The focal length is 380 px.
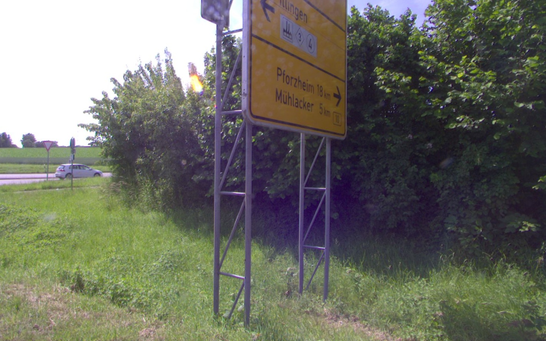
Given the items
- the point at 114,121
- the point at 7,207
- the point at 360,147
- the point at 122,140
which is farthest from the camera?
the point at 122,140

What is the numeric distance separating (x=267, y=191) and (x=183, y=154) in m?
4.15

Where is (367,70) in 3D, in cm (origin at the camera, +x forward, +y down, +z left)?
(834, -210, -203)

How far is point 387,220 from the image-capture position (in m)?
7.34

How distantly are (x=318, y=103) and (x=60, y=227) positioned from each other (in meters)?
7.40

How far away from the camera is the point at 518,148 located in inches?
261

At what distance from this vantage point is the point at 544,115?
6202 mm

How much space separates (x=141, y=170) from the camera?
1302 centimetres

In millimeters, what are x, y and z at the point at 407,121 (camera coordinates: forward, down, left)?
(7619, -933, -2609)

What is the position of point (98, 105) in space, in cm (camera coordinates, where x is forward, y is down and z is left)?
(1514, -262, 731)

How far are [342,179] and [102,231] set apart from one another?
5710 millimetres

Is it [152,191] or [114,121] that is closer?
[152,191]

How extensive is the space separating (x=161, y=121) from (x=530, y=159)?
28.5ft

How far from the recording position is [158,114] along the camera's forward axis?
10.4 metres

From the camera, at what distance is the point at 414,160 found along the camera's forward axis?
310 inches

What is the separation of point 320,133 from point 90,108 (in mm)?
13947

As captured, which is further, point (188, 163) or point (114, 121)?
point (114, 121)

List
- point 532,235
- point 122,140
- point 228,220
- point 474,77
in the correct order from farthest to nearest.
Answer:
point 122,140 → point 228,220 → point 474,77 → point 532,235

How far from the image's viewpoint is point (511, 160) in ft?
21.6

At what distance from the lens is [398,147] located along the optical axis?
726cm

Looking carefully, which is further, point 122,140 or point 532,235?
point 122,140

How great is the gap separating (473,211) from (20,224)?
1041cm

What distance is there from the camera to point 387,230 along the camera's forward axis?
735 centimetres
